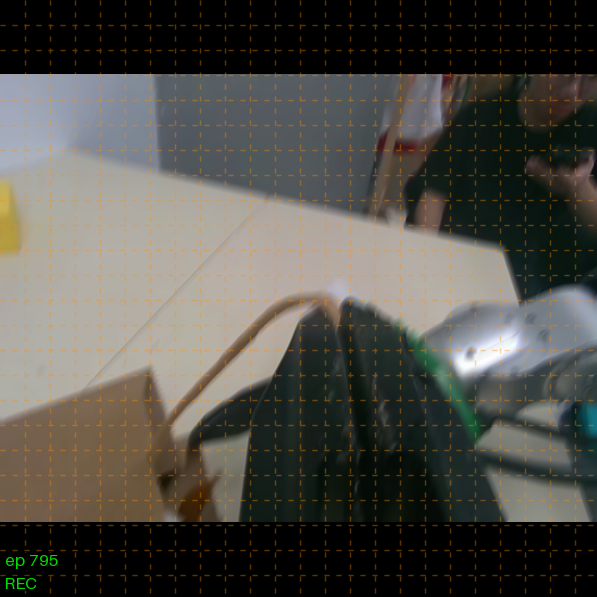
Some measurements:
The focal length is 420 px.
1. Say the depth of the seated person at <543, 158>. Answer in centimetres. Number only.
85.4
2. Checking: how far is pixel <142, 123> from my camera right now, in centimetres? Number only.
88.4
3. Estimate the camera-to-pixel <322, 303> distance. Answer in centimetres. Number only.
9.0
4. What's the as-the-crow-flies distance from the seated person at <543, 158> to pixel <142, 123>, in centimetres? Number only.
84.6
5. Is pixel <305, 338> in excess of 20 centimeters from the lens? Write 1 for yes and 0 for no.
0
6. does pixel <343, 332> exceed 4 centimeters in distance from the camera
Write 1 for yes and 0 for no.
1
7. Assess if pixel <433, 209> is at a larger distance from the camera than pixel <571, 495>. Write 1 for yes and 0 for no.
1
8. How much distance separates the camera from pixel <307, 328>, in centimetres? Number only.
7.7
